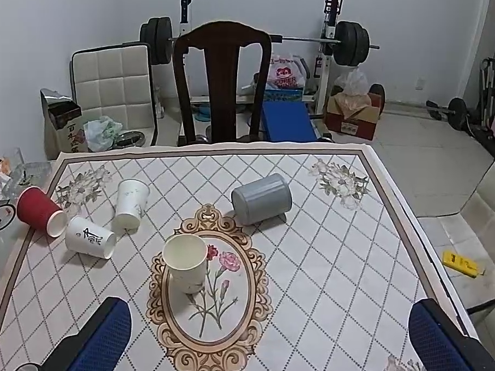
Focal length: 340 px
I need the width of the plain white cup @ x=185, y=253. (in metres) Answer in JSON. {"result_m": 0.067}
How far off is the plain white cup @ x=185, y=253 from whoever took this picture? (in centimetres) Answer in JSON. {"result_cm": 52.8}
